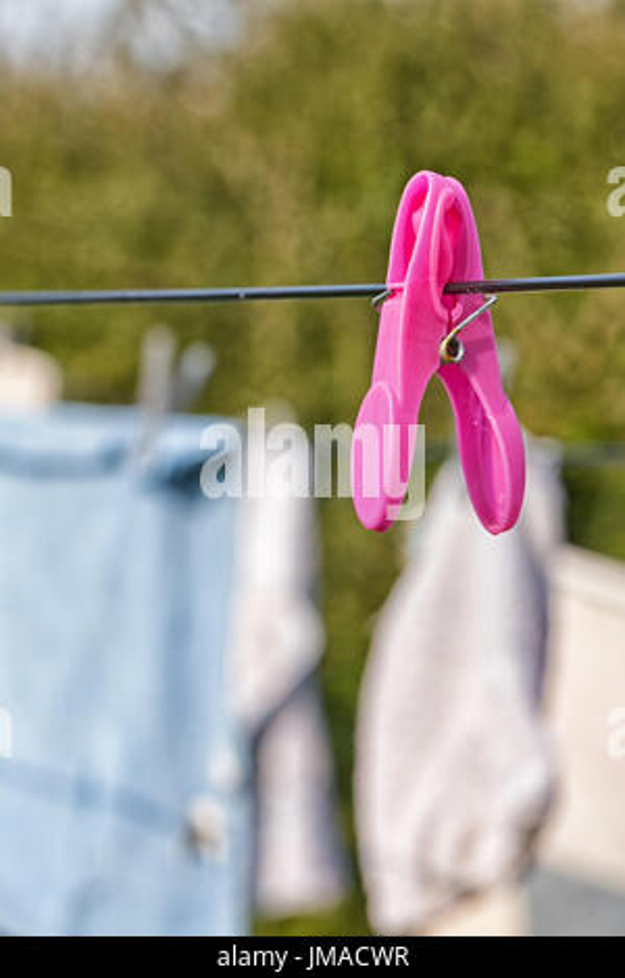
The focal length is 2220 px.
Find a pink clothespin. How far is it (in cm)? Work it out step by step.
Location: (440, 354)
Edge pixels: (428, 171), (490, 529)
Apparent size = sqrt((490 - 428)**2 + (529 - 171)**2) = 363 px
True size ~ 7.6 cm
Depth = focal length * true size / apparent size = 2220 * 7.6 / 363 = 46.5 cm
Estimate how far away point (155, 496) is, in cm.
69.7
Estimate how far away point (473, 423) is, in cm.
47.0
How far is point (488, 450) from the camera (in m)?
0.47
